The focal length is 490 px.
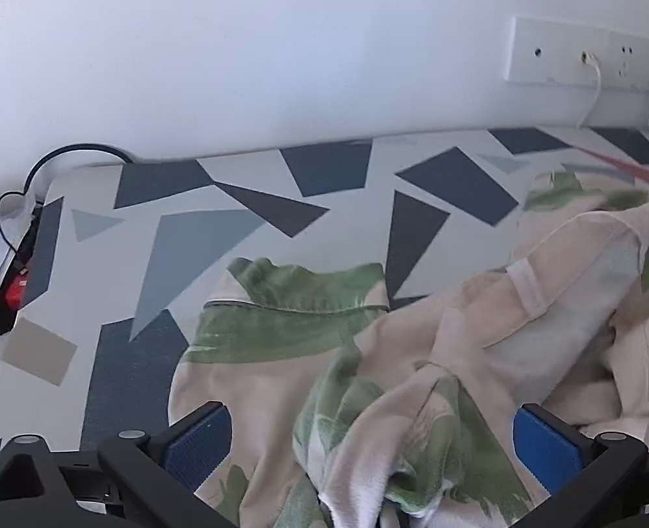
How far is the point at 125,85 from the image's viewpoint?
492 mm

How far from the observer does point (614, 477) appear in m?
0.073

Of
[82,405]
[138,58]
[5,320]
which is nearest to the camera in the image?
[82,405]

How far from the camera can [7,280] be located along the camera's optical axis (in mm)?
422

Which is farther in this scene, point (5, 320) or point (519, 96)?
point (519, 96)

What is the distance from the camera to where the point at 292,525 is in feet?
0.712

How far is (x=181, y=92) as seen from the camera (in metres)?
0.516

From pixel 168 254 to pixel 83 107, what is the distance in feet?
0.768

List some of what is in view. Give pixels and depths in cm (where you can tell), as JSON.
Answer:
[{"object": "garment", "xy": [499, 333]}, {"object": "sleeve cuff", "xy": [298, 288], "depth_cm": 33.4}]

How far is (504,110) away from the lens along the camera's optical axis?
0.617m

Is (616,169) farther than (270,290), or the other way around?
(616,169)

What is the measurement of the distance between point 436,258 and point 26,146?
486mm

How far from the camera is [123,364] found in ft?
1.068

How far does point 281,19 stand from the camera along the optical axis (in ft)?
1.609

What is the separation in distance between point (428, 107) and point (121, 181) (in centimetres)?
38.8

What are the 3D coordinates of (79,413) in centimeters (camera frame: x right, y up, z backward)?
(-17.0, -9.8, -28.9)

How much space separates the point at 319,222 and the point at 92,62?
1.054ft

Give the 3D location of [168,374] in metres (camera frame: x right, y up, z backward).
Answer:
(-0.110, -0.074, -0.317)
